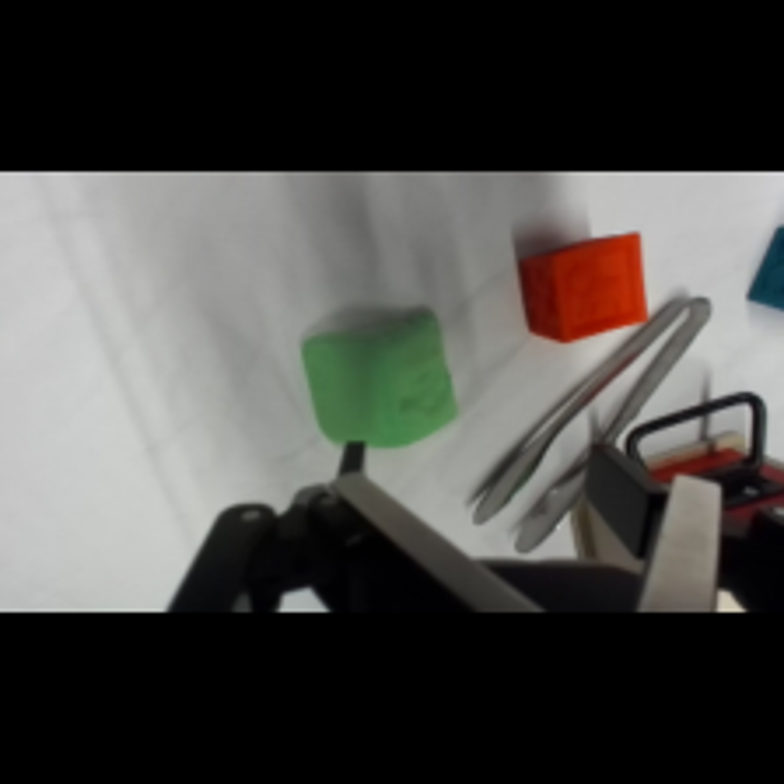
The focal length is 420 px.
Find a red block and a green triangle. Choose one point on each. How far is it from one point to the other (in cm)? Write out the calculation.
Red block: pixel (582, 285), depth: about 26.0 cm
Green triangle: pixel (379, 376), depth: about 26.0 cm
Difference in the image plane: about 13.6 cm
Depth difference = 26.0 - 26.0 = 0.0 cm
Total distance = sqrt(difference in the image plane^2 + depth difference^2) = sqrt(13.6^2 + 0.0^2) = 13.6 cm
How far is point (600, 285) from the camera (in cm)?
26.0
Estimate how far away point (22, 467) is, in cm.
29.9
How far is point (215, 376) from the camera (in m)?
0.30
